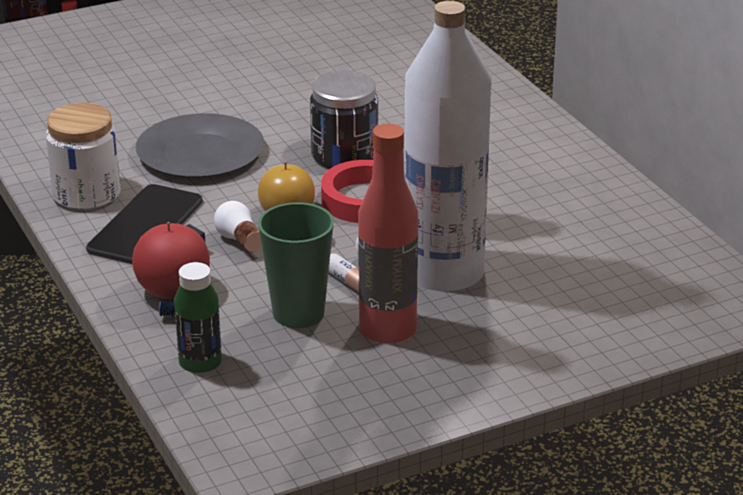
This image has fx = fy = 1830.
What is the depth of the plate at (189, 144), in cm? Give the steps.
True span ~ 15.3 cm
Endpoints: (135, 148), (263, 140)
Span in pixels = sqrt((263 - 135)**2 + (148 - 140)**2) = 128 px
Depth = focal length * true span / span in pixels = 1830 * 15.3 / 128 = 218.7 cm
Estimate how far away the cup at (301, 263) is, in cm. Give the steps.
True span ~ 12.8 cm
Endpoints: (292, 203), (312, 325)
Span in pixels = sqrt((312 - 292)**2 + (325 - 203)**2) = 124 px
Depth = focal length * true span / span in pixels = 1830 * 12.8 / 124 = 188.9 cm
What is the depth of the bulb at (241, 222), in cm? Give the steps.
True span ~ 3.5 cm
Endpoints: (232, 238), (249, 211)
Span in pixels = sqrt((249 - 232)**2 + (238 - 211)**2) = 32 px
Depth = focal length * true span / span in pixels = 1830 * 3.5 / 32 = 200.2 cm
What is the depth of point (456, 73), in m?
1.82
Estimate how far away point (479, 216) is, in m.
1.92
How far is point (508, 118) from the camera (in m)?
2.27
